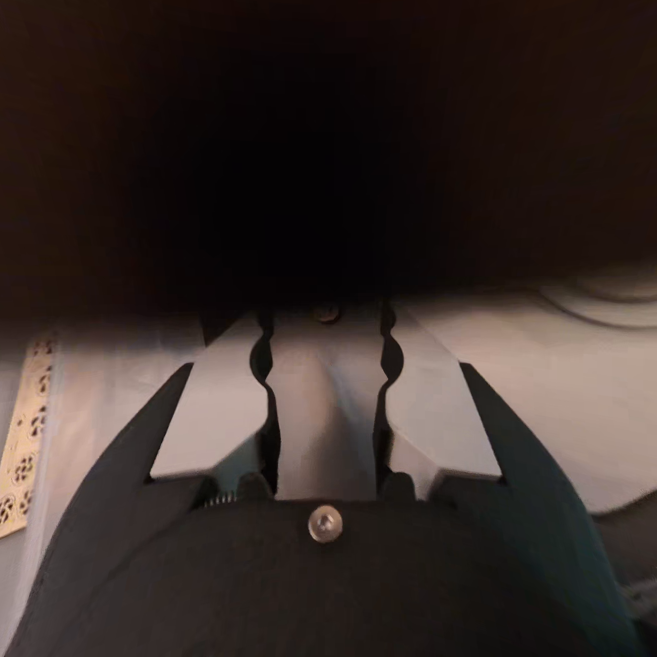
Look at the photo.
Pixel (71,462) lies at roughly 0.194 m from the camera.
The straight-line distance between pixel (472,256) and pixel (412,318) is 0.048 m.
The distance between the lens and pixel (506,251) is 0.134 m.
